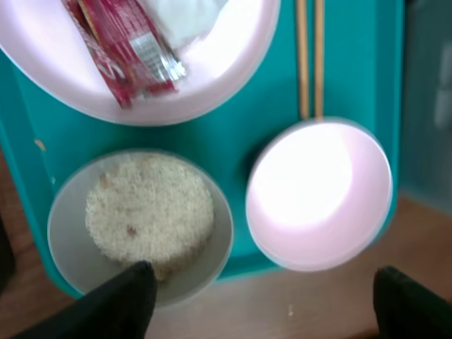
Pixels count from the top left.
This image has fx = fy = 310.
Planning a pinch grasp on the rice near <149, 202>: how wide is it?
Around 0.095 metres
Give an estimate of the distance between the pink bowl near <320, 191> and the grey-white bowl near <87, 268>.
Around 0.195 metres
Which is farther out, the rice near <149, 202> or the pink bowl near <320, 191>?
The pink bowl
